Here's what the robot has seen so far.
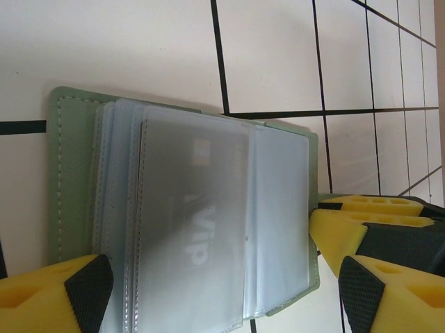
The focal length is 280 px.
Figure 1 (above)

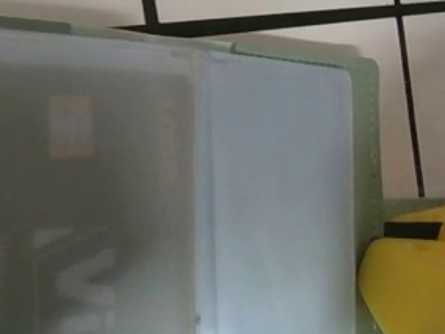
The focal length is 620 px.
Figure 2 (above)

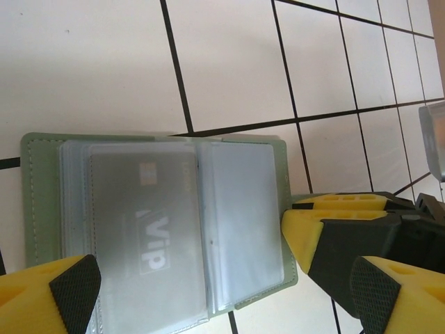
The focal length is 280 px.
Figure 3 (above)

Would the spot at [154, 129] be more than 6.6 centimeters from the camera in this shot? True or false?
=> true
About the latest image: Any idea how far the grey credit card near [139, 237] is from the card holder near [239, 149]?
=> 7.8 centimeters
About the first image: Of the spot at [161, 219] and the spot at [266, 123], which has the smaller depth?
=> the spot at [161, 219]
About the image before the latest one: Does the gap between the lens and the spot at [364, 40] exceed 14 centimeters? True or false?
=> true
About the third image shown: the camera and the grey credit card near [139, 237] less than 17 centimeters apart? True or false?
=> true
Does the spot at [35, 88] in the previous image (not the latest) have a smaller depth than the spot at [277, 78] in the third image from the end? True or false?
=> true
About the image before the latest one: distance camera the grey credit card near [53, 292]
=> 10.9 centimeters
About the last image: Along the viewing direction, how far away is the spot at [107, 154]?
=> 12.7 centimeters
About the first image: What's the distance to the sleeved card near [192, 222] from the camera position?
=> 11.4 centimeters
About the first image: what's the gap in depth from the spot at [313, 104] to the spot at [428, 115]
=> 22.0 centimeters
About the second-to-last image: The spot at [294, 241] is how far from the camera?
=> 15.5 centimeters
